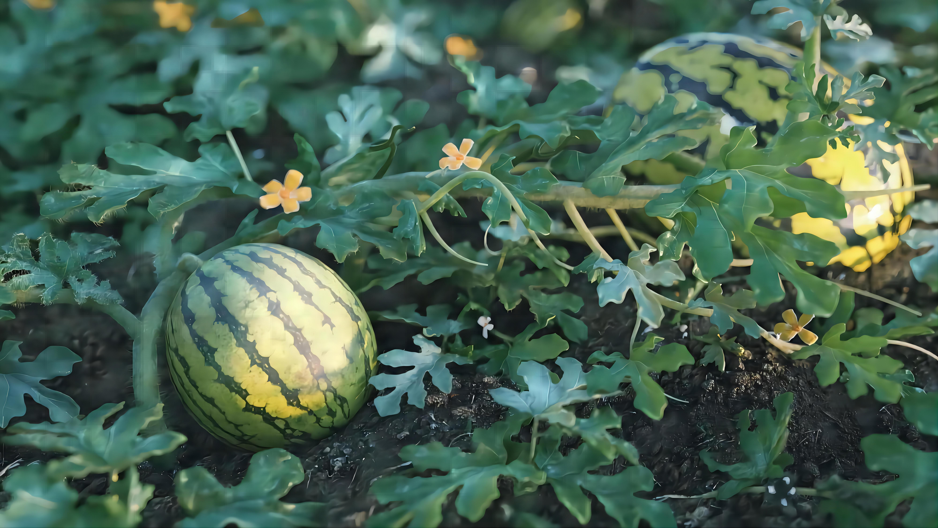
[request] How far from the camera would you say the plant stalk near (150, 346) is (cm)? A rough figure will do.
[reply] Approximately 60 centimetres.
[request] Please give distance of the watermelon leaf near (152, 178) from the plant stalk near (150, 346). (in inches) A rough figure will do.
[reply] Approximately 6 inches.
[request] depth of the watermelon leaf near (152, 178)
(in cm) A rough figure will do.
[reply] Approximately 65 centimetres.
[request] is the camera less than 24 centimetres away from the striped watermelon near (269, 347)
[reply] No.
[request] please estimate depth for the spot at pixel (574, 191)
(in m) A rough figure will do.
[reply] Approximately 0.65 metres.
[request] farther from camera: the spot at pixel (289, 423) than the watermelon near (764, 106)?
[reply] No.
